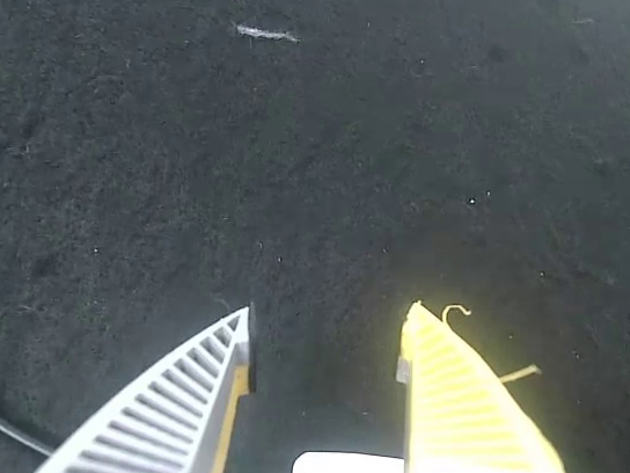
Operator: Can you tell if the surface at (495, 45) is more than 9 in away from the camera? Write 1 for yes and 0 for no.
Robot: 1
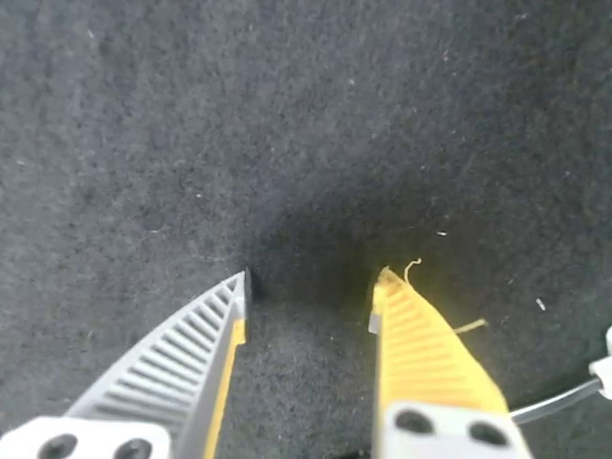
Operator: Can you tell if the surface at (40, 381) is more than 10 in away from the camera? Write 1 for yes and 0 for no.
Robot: 0
